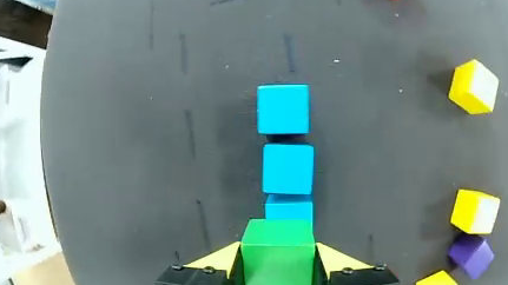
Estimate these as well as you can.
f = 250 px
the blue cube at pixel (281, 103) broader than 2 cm Yes.
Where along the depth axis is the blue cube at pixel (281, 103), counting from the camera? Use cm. 14.9 cm.
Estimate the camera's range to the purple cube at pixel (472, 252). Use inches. 5.8 in.
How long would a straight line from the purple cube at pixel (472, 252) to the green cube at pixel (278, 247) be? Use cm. 17.5 cm.
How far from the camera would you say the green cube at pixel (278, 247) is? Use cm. 9.4 cm.
